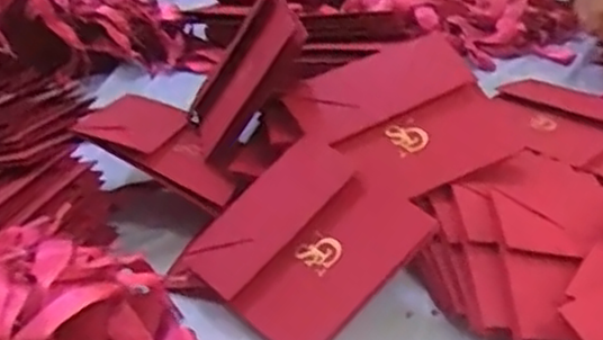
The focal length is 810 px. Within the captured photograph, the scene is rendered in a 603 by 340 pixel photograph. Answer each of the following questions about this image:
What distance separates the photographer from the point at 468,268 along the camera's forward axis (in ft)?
1.87

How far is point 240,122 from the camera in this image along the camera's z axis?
0.70m

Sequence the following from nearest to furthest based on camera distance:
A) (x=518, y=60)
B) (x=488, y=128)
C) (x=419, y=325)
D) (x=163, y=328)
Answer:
(x=163, y=328) < (x=419, y=325) < (x=488, y=128) < (x=518, y=60)

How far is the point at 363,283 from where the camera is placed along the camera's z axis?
55.8 cm

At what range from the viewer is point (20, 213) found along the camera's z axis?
0.56 metres

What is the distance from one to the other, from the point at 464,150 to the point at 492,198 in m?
0.07

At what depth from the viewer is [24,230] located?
0.52 meters

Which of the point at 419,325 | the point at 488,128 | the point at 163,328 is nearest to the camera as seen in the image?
the point at 163,328

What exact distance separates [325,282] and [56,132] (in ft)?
0.87

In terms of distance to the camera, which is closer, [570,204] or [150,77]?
[570,204]

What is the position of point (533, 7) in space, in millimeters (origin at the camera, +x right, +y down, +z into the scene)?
(294, -205, 1052)

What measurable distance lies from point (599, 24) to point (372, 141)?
1.257 feet

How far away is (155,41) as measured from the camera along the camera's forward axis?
101.9 centimetres

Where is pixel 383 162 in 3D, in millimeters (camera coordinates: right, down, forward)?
(62, -5, 626)

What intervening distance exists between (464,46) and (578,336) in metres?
0.54

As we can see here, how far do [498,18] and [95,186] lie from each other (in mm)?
577

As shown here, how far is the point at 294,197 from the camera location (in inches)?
23.88

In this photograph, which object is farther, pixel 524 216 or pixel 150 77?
pixel 150 77

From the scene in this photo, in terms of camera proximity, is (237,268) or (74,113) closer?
(237,268)

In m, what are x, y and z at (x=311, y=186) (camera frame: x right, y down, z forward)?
(0.007, 0.012, 0.606)

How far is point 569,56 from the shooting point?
3.169 feet

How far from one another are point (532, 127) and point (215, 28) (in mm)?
469

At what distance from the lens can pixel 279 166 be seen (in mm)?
635
